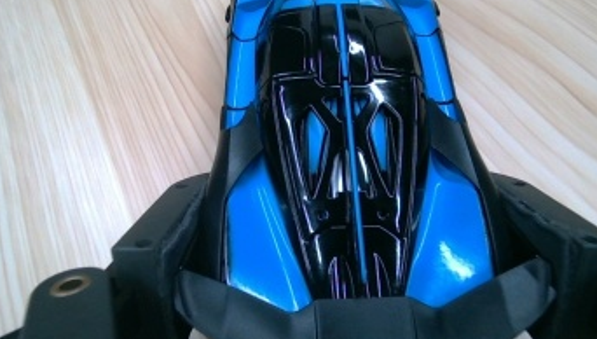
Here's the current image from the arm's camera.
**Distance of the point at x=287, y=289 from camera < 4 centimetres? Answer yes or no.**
No

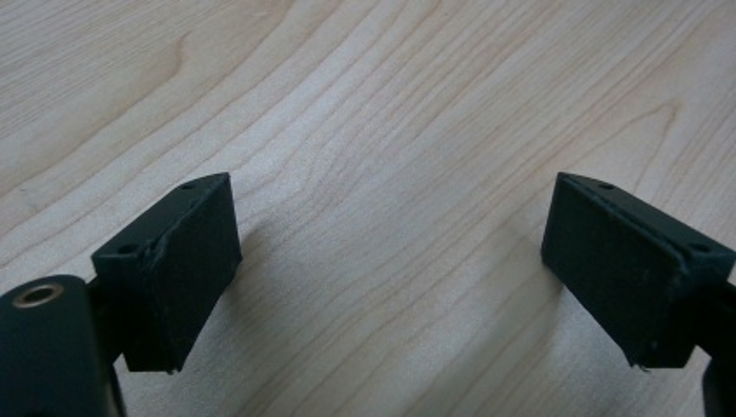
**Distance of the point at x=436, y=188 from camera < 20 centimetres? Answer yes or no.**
Yes

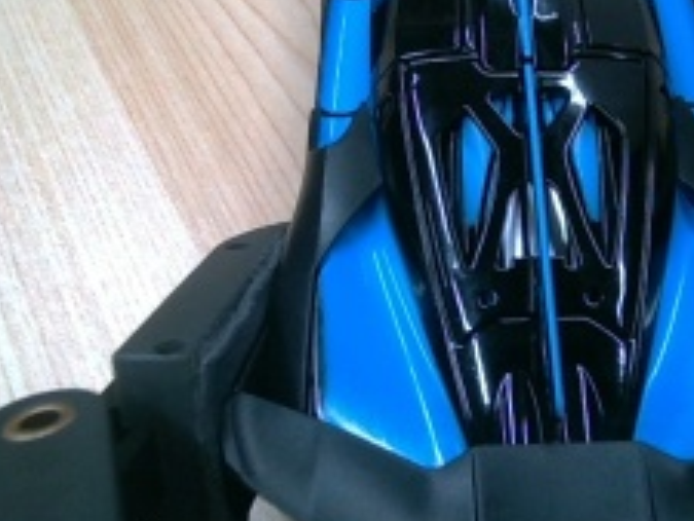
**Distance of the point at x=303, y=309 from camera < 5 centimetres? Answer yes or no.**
No

